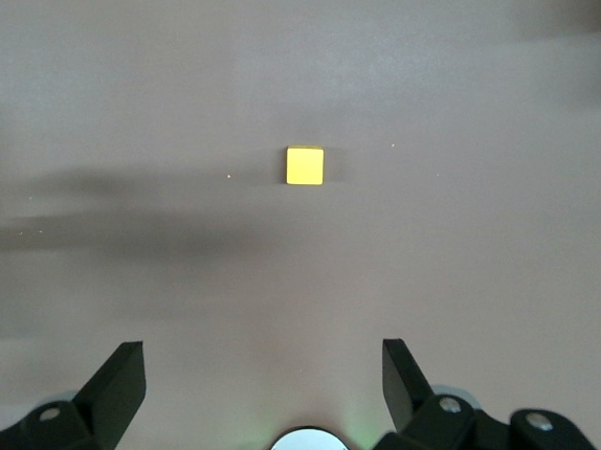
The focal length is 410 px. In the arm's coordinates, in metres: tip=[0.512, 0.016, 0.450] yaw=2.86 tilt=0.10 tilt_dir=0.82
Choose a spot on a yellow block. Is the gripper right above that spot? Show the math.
Yellow block: pixel (305, 159)
Spot straight below the gripper: (293, 182)
Offset right in the image ≈ 0.016 m
Offset up in the image ≈ 0.031 m
Image right, in the arm's axes = (cos(yaw), sin(yaw)) = (cos(2.86), sin(2.86)) = (-0.961, 0.278)
Image up, in the arm's axes = (-sin(yaw), cos(yaw)) = (-0.278, -0.961)
Move = offset right × image right + offset up × image up = 0.016 × (-0.961, 0.278) + 0.031 × (-0.278, -0.961) = (-0.024, -0.025) m
New position = tip + move = (0.512, 0.016) + (-0.024, -0.025) = (0.488, -0.009) m
Distance to move = √((-0.024)² + (-0.025)²) = 0.035 m
Lined up (within 0.02 m)? 0.035 ≥ 0.02, so no
